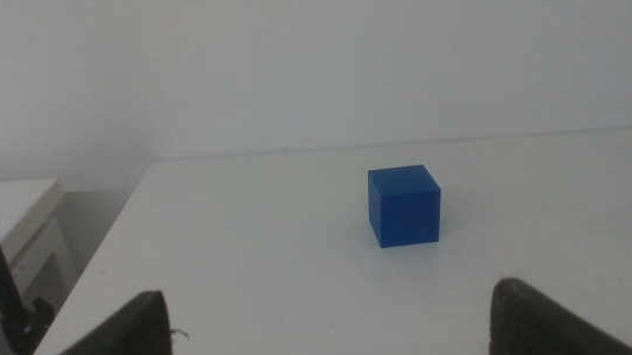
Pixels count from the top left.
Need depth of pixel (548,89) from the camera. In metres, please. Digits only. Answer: 0.62
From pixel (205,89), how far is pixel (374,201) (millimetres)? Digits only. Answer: 281
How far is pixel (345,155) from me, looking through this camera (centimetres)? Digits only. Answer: 63
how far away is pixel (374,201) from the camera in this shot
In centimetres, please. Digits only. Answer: 45
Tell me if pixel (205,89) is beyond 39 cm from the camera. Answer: Yes
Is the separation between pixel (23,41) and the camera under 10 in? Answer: No
